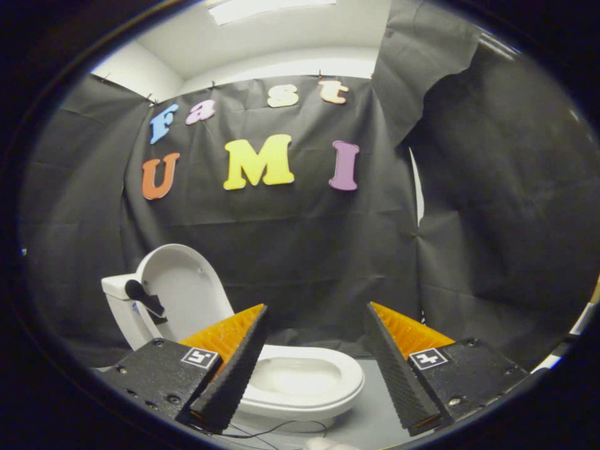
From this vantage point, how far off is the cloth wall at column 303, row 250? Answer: 111.7 centimetres
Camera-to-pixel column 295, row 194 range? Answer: 109.9 centimetres
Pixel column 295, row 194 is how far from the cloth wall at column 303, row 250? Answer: 35.5 centimetres
